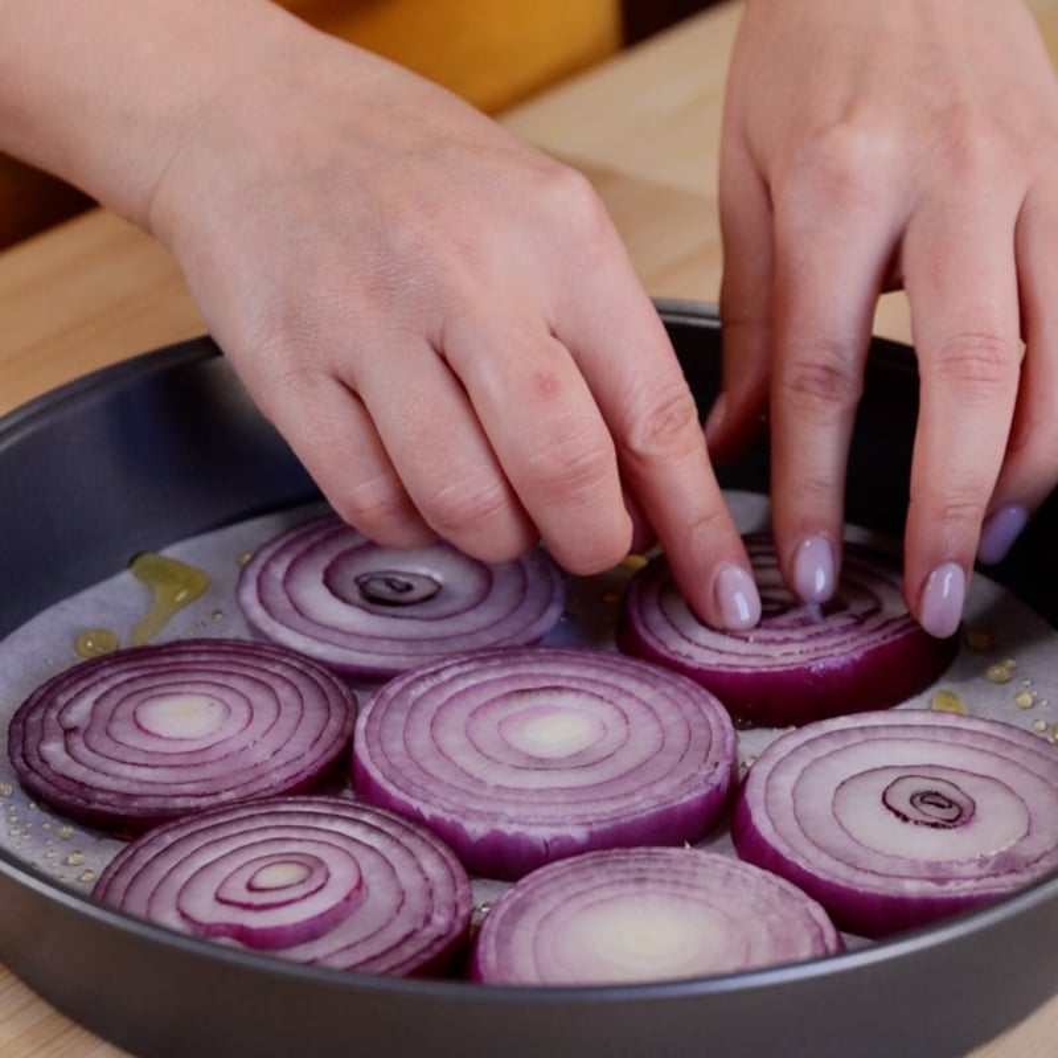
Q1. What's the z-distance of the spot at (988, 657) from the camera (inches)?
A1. 21.6

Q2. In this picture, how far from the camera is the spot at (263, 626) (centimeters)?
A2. 55.3

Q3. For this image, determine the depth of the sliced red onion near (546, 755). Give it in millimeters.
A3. 505

